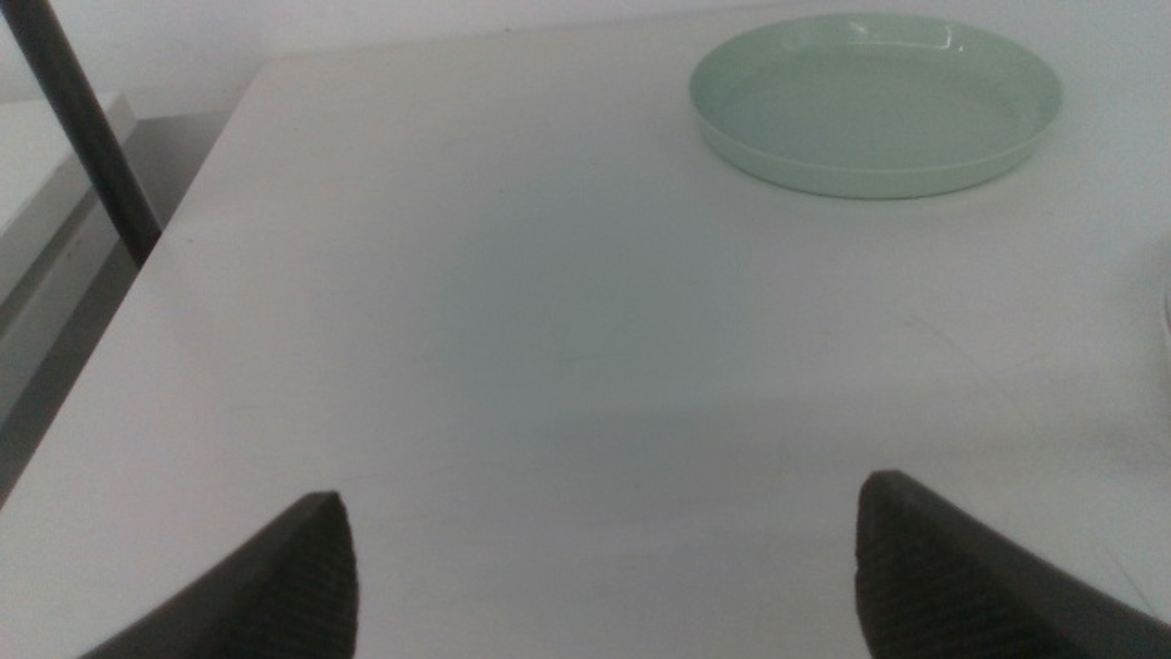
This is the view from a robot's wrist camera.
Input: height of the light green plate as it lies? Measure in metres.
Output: 0.015 m
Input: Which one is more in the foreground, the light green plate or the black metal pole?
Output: the black metal pole
